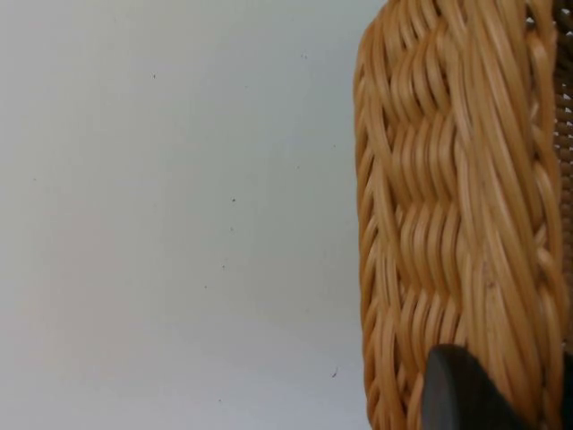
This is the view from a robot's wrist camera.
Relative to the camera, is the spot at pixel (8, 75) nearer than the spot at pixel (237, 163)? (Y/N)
Y.
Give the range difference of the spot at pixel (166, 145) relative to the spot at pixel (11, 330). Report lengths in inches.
1.5 in.
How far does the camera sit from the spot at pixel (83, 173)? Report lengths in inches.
9.7 in.
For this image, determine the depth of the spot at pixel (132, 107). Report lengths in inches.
10.2 in.
